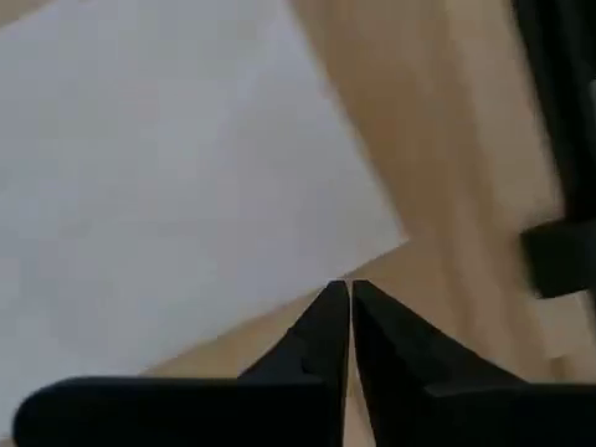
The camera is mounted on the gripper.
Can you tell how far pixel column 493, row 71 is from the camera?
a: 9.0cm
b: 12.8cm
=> b: 12.8cm
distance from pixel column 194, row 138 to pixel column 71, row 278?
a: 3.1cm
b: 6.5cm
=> b: 6.5cm
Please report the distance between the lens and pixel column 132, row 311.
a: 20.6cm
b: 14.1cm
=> b: 14.1cm
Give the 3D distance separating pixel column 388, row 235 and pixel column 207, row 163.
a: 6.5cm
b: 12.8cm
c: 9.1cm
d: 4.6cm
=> a: 6.5cm
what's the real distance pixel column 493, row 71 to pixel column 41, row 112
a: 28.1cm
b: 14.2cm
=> b: 14.2cm
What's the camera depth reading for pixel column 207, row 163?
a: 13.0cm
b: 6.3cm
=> a: 13.0cm
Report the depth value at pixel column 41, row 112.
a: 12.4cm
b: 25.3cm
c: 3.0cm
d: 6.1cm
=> a: 12.4cm
